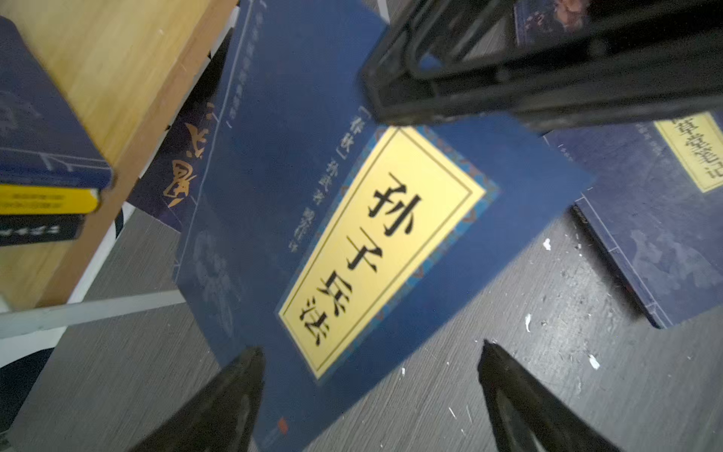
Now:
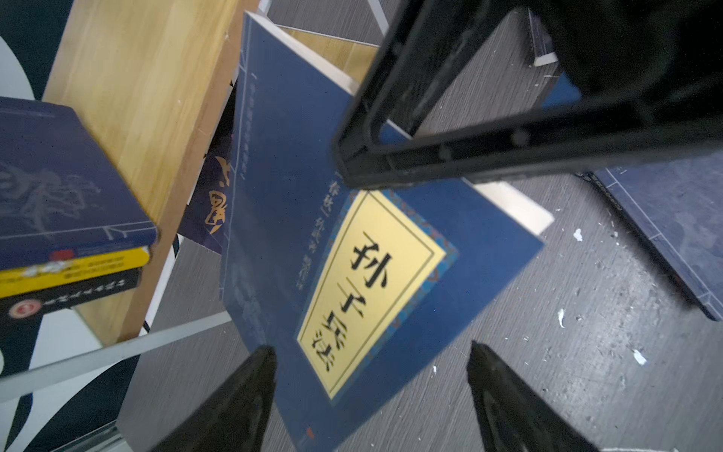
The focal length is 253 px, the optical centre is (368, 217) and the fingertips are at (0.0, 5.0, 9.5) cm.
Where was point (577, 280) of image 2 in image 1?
[543, 286]
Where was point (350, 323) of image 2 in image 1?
[357, 281]
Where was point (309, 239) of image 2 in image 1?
[314, 188]
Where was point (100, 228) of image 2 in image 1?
[35, 153]
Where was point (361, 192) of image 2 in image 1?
[391, 128]
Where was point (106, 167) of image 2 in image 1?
[51, 92]
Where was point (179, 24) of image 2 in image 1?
out of view
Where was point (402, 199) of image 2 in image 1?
[439, 136]
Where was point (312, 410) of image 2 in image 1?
[290, 395]
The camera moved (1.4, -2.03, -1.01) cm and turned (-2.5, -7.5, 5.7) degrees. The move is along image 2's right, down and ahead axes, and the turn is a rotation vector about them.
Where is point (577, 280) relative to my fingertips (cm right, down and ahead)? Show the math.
Same point in image 1: (543, 286)
Lens distortion: small
With the camera's turn undone = (543, 286) rotated by (2.5, 7.5, -5.7) degrees = (601, 260)
Parallax in x = 601 - 577 = 24 px
Pixels from centre = 601 - 368 = 233 px
Depth = (focal length * move right - pixels from centre * move ahead) / parallax = (253 * 1.4 - 233 * (-1.01)) / 24 = (354.2 - (-235.33)) / 24 = 589.53 / 24 = 24.6 cm
Right of the camera: about 20.3 cm
Down from the camera: about 5.7 cm
Offset = (right, down, depth) - fingertips = (20.3, 5.7, 24.6) - (0.0, 5.0, 9.5) = (20.3, 0.7, 15.1) cm
Between the fingers? no
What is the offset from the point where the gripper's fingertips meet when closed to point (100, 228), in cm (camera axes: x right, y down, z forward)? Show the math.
Same point in image 1: (35, 153)
Lens distortion: small, but non-square pixels can throw off triangulation
Depth: about 12.9 cm
Right of the camera = (x - centre x) * depth / focal length = (100 - 368) * 12.9 / 253 = -13.7 cm
Down from the camera = (y - centre y) * depth / focal length = (228 - 217) * 12.9 / 253 = 0.6 cm
Offset = (right, down, depth) - fingertips = (-13.7, 0.6, 12.9) - (0.0, 5.0, 9.5) = (-13.7, -4.4, 3.4) cm
Between the fingers? no
